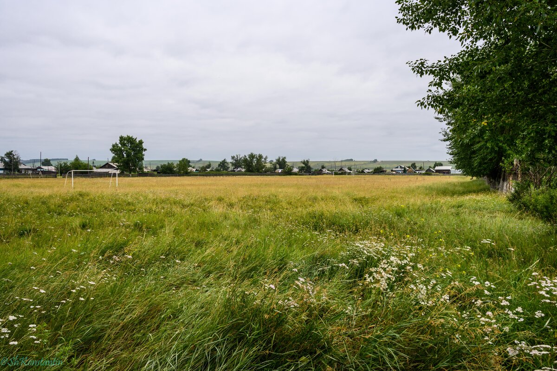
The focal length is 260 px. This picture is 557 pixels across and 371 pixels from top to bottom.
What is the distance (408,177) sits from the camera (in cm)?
6375

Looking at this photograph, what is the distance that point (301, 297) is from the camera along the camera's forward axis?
2.89 m

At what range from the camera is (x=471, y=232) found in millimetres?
7008

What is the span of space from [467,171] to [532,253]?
21262 mm

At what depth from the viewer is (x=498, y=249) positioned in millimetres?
5664

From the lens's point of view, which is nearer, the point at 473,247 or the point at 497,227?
the point at 473,247

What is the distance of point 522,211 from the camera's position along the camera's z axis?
1008 cm

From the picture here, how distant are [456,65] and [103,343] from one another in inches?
345

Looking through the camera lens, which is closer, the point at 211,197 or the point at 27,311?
the point at 27,311

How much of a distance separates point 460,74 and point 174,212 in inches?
409

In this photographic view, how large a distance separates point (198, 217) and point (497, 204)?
1360 centimetres

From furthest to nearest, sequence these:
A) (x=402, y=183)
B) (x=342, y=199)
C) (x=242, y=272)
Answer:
(x=402, y=183) → (x=342, y=199) → (x=242, y=272)

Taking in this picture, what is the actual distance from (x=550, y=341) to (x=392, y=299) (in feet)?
4.87

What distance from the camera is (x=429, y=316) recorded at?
251 centimetres

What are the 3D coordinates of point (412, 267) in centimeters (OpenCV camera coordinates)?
(226, 137, 438)

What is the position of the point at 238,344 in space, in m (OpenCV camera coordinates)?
(-0.36, 1.41, 2.31)

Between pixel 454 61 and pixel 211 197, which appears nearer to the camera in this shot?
pixel 454 61

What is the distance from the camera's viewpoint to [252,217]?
31.3ft

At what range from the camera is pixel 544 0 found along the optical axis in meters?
4.66

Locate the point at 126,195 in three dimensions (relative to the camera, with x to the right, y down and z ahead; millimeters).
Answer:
(-8979, 603, 15359)

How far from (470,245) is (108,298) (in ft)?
23.5

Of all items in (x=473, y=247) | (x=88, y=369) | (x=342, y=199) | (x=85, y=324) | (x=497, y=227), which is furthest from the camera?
(x=342, y=199)

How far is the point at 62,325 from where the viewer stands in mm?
2443
